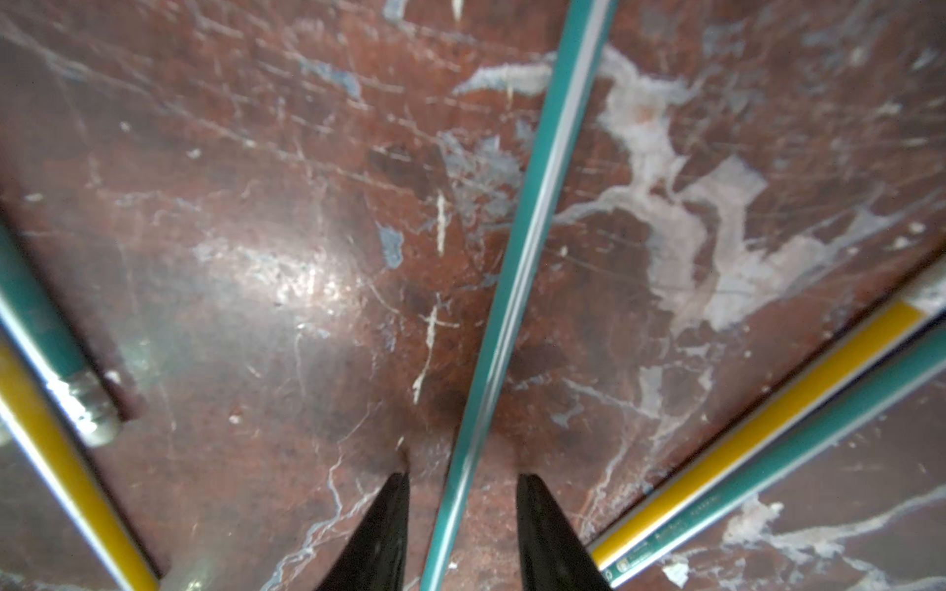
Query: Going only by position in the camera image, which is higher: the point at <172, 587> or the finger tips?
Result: the finger tips
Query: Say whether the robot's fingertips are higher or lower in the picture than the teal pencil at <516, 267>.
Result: lower
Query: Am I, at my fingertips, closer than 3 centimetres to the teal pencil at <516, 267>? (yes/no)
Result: no
